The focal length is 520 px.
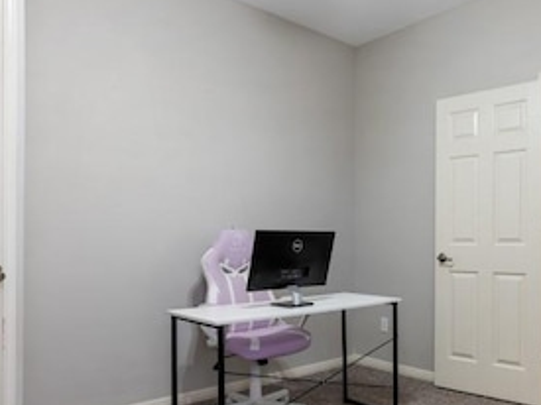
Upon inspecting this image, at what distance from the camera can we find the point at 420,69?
4037 mm

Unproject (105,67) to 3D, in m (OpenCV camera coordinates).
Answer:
(-0.92, -0.77, 3.36)

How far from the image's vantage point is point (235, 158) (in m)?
3.88

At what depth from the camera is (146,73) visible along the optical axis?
351 centimetres

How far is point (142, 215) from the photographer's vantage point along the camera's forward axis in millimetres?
3446

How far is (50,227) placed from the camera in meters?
3.12

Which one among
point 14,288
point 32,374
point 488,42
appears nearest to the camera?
point 14,288

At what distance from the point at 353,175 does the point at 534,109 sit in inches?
67.4

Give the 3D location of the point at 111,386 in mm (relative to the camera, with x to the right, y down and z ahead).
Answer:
(-911, 1108, 3245)

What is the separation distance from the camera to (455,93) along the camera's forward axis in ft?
12.3

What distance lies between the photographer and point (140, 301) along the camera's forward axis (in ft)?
11.2

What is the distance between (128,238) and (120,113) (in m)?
0.76

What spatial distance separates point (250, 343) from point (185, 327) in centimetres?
80

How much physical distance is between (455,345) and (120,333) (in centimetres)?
224

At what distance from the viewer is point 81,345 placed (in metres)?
3.17

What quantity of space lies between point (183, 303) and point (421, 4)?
270cm

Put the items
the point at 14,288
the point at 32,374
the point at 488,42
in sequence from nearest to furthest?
the point at 14,288 → the point at 32,374 → the point at 488,42

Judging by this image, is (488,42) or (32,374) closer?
(32,374)

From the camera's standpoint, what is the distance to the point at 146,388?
133 inches

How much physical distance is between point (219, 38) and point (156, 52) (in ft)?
1.66

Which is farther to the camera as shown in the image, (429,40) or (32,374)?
(429,40)

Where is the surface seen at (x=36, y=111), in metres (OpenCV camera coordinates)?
(-1.21, -0.47, 3.12)
